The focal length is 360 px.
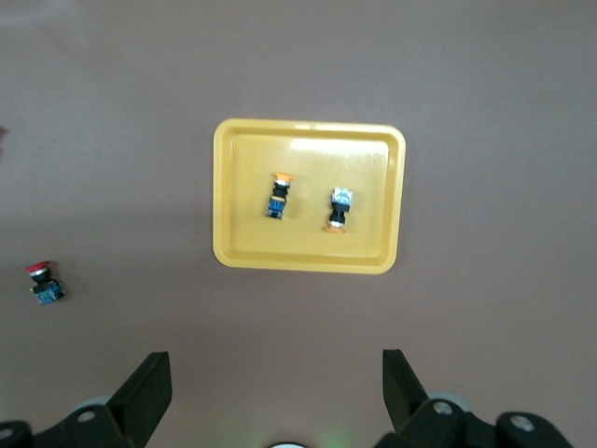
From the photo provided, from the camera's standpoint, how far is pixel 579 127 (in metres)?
0.63

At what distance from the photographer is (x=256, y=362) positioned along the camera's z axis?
0.72 meters

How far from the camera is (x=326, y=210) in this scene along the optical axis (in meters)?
0.67

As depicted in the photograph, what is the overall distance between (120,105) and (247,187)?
0.27 meters

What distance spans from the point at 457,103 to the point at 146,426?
0.66 meters

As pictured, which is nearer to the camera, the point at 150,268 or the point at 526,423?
the point at 526,423

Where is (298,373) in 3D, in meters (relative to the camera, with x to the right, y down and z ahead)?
(-0.004, 0.298, 0.724)

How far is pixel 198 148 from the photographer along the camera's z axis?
2.163 feet

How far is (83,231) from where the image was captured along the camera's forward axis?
69.3 centimetres

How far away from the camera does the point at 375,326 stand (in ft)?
2.30

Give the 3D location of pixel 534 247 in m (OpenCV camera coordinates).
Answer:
(0.434, 0.041, 0.664)

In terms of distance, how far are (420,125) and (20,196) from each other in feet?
2.50

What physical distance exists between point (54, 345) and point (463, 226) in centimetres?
84.5

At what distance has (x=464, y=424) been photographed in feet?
0.32

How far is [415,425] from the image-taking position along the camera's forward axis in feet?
0.32

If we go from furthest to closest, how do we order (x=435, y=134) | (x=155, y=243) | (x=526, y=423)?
(x=155, y=243)
(x=435, y=134)
(x=526, y=423)

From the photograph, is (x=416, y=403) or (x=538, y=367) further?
(x=538, y=367)

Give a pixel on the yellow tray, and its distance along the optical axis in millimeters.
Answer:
(308, 250), 684 millimeters
